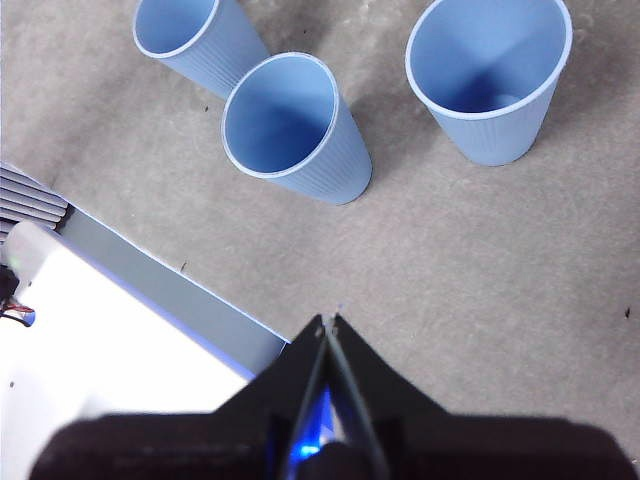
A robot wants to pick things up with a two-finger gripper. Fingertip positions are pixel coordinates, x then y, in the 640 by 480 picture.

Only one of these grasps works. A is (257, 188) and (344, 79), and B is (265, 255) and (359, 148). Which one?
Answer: A

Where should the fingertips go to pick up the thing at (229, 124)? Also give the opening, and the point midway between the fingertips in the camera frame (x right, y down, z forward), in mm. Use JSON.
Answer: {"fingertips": [[250, 181], [341, 76]], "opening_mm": 90, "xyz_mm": [-22, -71, 296]}

